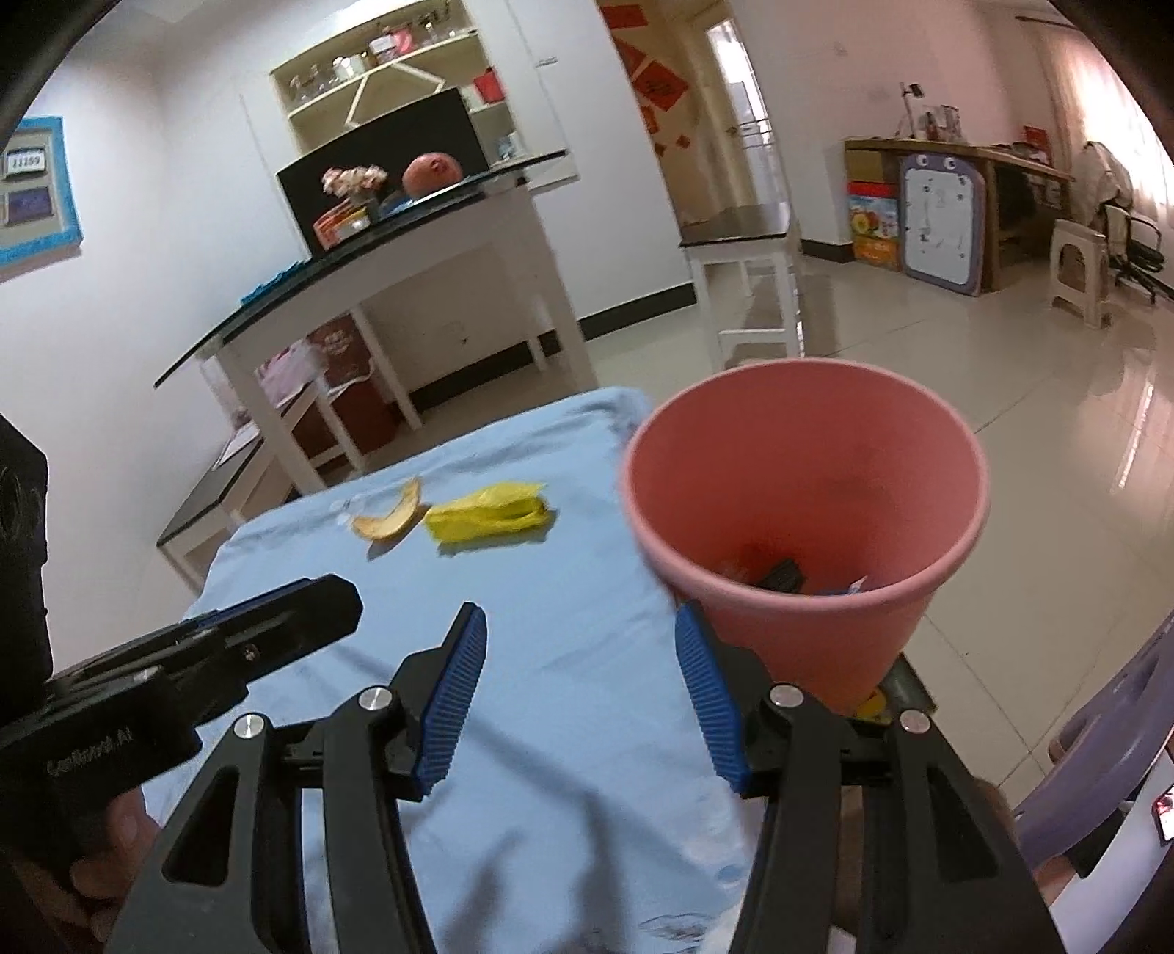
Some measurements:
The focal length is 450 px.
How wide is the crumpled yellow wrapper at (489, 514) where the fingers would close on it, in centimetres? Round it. 4 centimetres
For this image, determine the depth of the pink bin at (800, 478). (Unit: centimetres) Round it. 35 centimetres
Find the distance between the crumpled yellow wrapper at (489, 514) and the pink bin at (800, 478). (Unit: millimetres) 253 millimetres
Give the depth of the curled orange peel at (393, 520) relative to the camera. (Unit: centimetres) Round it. 37 centimetres
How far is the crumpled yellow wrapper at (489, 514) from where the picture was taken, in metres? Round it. 0.31 metres
